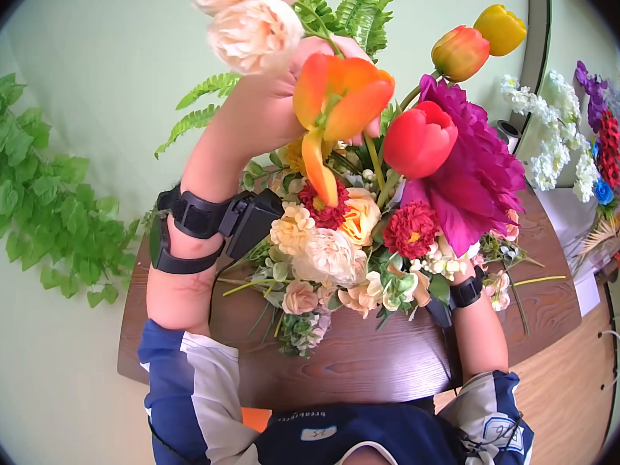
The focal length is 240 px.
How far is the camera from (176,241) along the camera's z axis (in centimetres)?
17.7

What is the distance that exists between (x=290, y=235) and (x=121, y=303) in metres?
0.750

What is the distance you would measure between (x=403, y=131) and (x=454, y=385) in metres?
0.417

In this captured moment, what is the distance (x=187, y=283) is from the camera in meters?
0.199

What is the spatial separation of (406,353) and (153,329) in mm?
377

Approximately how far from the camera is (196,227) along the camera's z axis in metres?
0.167

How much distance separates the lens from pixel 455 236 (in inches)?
6.13

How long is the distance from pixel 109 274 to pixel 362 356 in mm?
797

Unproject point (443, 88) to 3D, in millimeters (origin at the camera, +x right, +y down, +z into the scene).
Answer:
(107, -114, 142)

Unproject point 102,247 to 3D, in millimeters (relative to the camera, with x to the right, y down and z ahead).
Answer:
(-626, 41, 517)

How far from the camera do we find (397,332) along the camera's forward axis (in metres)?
0.366

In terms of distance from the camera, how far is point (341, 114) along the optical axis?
0.313 feet

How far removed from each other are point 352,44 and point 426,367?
1.437ft

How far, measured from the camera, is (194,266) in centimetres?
19.1

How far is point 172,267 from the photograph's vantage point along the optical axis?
0.581 ft

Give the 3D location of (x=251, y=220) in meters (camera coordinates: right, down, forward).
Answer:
(-0.046, -0.010, 0.186)

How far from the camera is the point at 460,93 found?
5.82 inches
